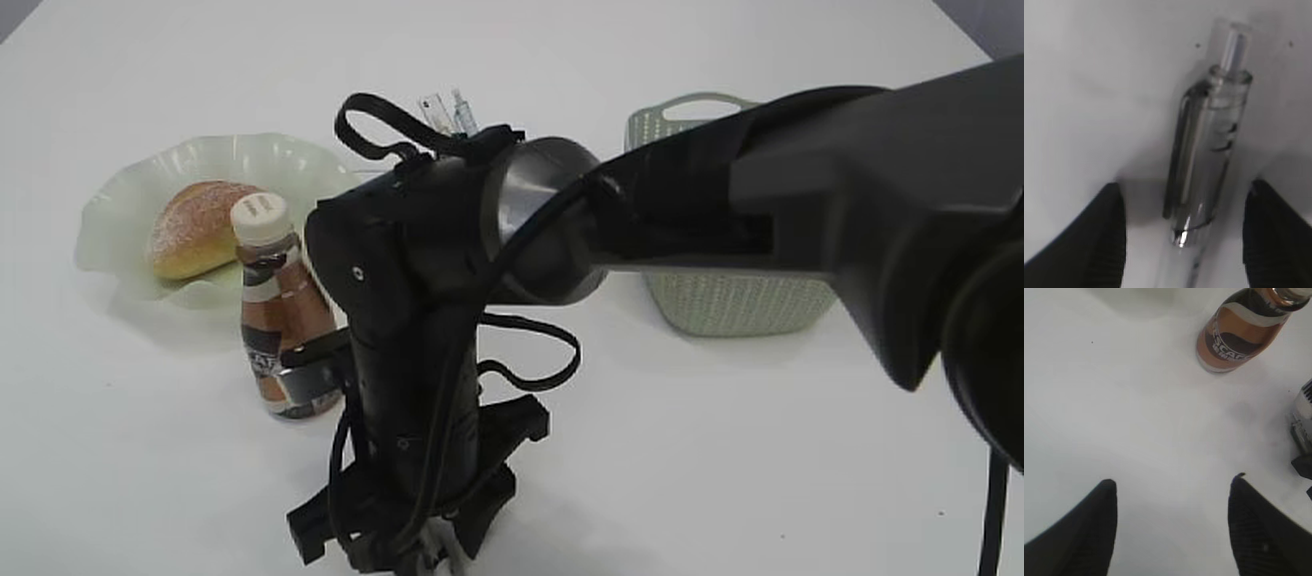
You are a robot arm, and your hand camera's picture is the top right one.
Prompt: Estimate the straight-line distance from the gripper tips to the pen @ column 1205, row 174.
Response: Approximately 20 mm.

